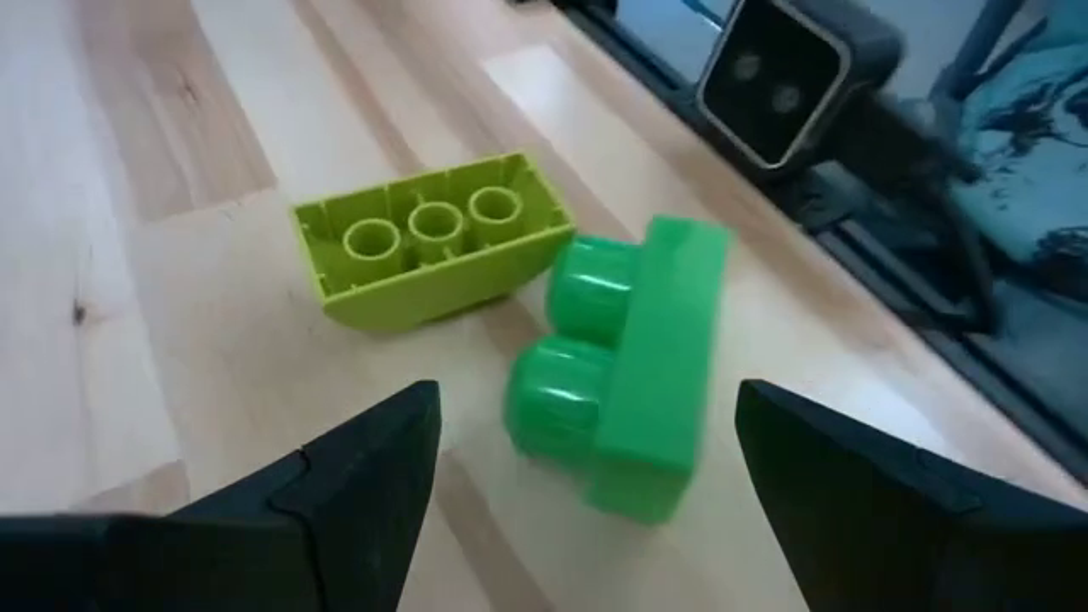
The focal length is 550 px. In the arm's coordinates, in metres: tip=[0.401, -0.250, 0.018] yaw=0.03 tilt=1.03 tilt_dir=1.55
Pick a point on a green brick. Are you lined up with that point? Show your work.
Green brick: pixel (638, 368)
Spot straight below the gripper: (598, 407)
Offset right in the image ≈ 0.007 m
Offset up in the image ≈ 0.005 m
Image right, in the arm's axes = (cos(yaw), sin(yaw)) = (cos(0.03), sin(0.03)) = (1.000, 0.030)
Image up, in the arm's axes = (-sin(yaw), cos(yaw)) = (-0.030, 1.000)
Move = offset right × image right + offset up × image up = 0.007 × (1.000, 0.030) + 0.005 × (-0.030, 1.000) = (0.007, 0.005) m
Target = tip + move = (0.401, -0.250) + (0.007, 0.005) = (0.408, -0.245) m
Distance to move = √(0.007² + 0.005²) = 0.009 m
Lined up (within 0.02 m)? 0.009 < 0.02, so yes
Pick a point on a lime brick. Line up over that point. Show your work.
Lime brick: pixel (432, 238)
Spot straight below the gripper: (598, 407)
Offset right in the image ≈ -0.038 m
Offset up in the image ≈ 0.040 m
Image right, in the arm's axes = (cos(yaw), sin(yaw)) = (cos(0.03), sin(0.03)) = (1.000, 0.030)
Image up, in the arm's axes = (-sin(yaw), cos(yaw)) = (-0.030, 1.000)
Move = offset right × image right + offset up × image up = -0.038 × (1.000, 0.030) + 0.040 × (-0.030, 1.000) = (-0.039, 0.039) m
Target = tip + move = (0.401, -0.250) + (-0.039, 0.039) = (0.362, -0.211) m
Distance to move = √((-0.039)² + 0.039²) = 0.055 m
Lined up before moving (within 0.02 m)? 0.055 ≥ 0.02, so no
